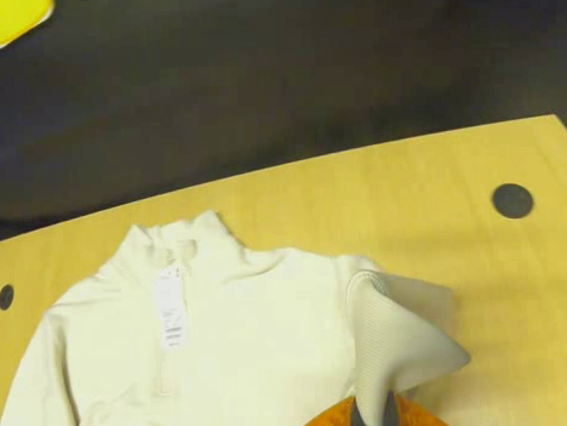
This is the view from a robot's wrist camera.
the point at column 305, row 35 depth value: 0.37 m.
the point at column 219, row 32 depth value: 0.37 m.
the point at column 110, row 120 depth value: 0.46 m.
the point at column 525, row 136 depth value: 0.47 m.
